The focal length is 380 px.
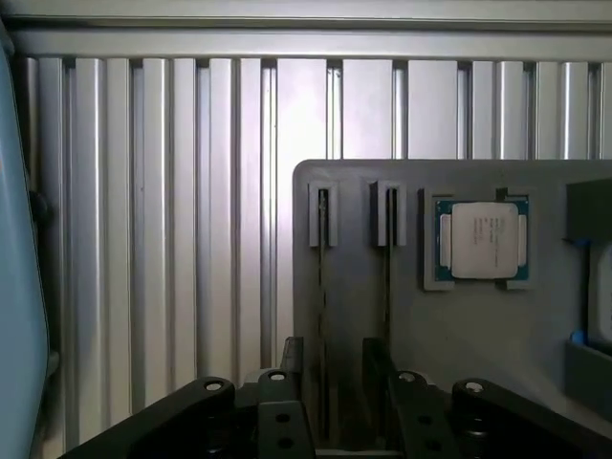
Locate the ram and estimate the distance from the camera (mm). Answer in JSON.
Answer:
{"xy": [321, 287], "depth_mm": 218}

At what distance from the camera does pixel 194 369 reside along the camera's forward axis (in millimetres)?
227

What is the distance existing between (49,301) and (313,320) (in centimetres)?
16.0

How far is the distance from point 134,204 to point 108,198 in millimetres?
15

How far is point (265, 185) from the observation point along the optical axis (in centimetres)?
22.8

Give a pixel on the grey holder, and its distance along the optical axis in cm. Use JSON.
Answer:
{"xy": [449, 325], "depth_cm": 22.1}

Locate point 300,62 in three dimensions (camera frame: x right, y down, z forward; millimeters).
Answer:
(-3, -103, 226)

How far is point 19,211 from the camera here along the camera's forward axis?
0.622ft

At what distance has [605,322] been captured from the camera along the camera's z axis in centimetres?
20.4

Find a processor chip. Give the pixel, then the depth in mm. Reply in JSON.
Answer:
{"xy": [482, 238], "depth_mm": 207}

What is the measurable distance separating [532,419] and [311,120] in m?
0.187

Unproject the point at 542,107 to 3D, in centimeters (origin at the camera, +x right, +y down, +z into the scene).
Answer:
(14.6, -7.8, 22.9)

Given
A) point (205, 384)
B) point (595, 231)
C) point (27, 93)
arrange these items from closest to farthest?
point (205, 384), point (595, 231), point (27, 93)

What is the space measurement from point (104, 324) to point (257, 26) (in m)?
0.206

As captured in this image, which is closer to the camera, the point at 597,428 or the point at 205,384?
the point at 205,384

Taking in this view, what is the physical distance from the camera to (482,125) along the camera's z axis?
0.228 m

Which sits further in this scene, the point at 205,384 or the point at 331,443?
the point at 331,443

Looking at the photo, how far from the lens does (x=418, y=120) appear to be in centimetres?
22.7

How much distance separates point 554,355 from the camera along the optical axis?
0.222 m

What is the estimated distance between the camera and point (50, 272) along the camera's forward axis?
0.741 ft
